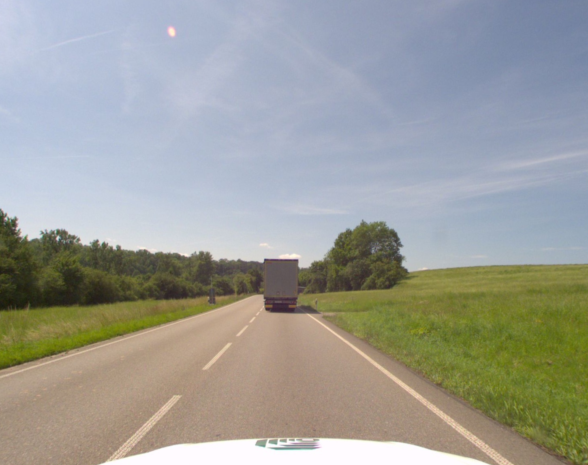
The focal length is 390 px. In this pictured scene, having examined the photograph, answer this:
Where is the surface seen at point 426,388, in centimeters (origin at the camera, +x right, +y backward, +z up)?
(206, -594, -241)

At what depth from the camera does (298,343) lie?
11461 mm

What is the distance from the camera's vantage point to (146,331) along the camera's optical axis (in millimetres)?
14896

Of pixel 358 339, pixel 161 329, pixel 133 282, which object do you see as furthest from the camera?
pixel 133 282

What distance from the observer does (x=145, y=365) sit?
785 cm

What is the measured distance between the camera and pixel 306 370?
7.36m

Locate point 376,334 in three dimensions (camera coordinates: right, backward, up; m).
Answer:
(2.84, -13.38, -3.50)

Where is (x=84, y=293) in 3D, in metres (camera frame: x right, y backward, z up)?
(-31.73, -57.78, -9.10)

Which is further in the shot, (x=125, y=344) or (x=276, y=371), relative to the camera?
(x=125, y=344)

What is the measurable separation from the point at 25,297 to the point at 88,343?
3993 centimetres

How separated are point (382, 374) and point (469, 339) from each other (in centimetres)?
576

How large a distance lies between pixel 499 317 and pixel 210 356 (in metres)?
11.2

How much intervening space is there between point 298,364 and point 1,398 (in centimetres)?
511

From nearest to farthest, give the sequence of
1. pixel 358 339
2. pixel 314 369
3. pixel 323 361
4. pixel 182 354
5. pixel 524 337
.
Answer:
pixel 314 369
pixel 323 361
pixel 182 354
pixel 524 337
pixel 358 339

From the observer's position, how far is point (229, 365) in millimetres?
7932

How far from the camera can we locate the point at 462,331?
40.7ft

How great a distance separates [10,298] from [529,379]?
46.3 metres

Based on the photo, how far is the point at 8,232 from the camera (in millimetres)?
44669

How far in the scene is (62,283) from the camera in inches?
2118

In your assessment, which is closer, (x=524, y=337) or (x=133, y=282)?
(x=524, y=337)

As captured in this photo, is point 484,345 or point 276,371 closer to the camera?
point 276,371

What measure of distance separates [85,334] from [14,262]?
36.4 m

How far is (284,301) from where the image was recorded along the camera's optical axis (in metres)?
31.7
